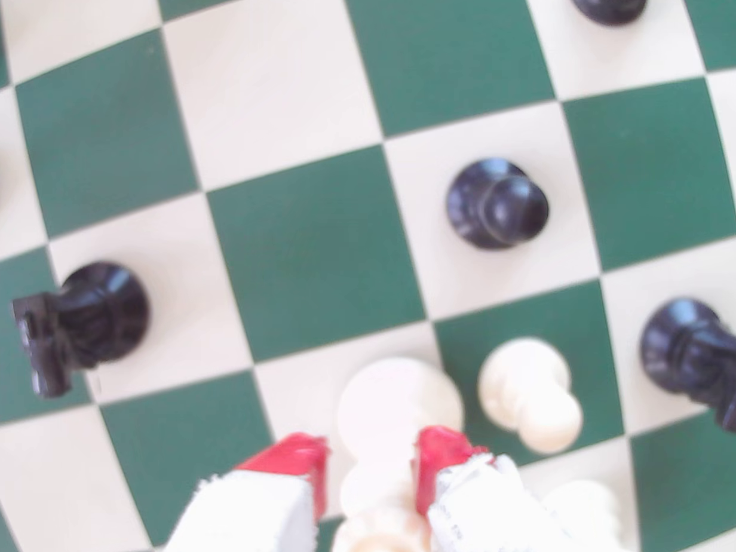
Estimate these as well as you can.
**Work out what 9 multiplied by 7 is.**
9 multiplied by 7 is 63.

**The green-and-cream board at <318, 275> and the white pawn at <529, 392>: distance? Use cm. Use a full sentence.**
From the green-and-cream board at <318, 275> to the white pawn at <529, 392> it is 4.9 centimeters.

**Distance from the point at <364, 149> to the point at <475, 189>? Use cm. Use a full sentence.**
Taking depth into account, the point at <475, 189> and the point at <364, 149> are 2.4 centimeters apart.

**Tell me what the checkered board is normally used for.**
Playing chess

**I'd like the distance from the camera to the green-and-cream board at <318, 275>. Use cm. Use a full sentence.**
The green-and-cream board at <318, 275> has a depth from the camera of 15.0 centimeters.

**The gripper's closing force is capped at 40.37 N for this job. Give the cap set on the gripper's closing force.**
40.37 N

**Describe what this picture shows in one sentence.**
A gripper with red-tipped fingers is seen from above a green and off-white chessboard holding black and white chess pieces.

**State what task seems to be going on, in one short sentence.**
The gripper seems to be picking up or placing a white chess piece.

